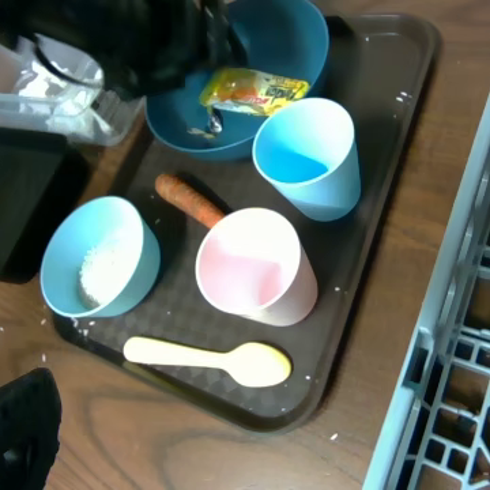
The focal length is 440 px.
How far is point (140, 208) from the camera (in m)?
0.47
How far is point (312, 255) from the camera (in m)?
0.38
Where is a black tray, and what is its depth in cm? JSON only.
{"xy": [383, 45], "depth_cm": 43.7}
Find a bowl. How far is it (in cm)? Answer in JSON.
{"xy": [106, 219], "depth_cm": 44.2}
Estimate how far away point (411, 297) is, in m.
0.33
